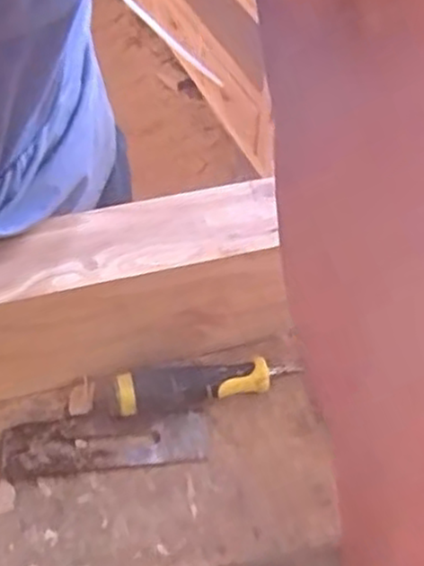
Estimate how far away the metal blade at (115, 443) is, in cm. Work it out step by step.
Opposite edges: (0, 455), (208, 431)
True span ≈ 16.2 cm
Span in the image = √((208 − 0)² + (455 − 431)²) = 209 px
Focal length ≈ 720 px
Depth = focal length × true span / span in the image = 720 × 16.2 / 209 = 55.8 cm
